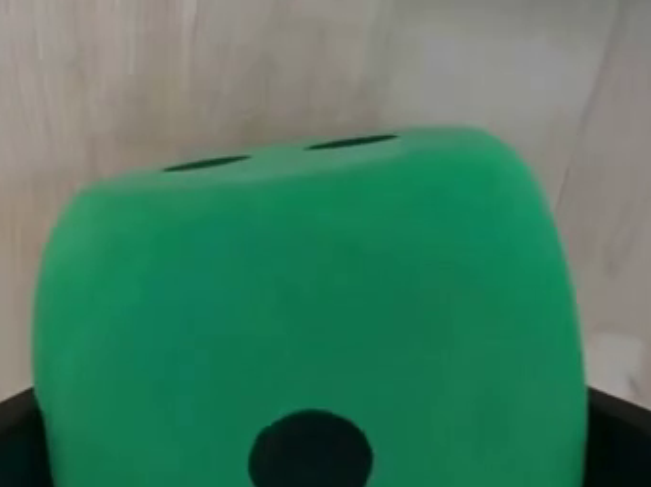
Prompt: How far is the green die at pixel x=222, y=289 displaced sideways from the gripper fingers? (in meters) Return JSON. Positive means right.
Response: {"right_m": -0.013}

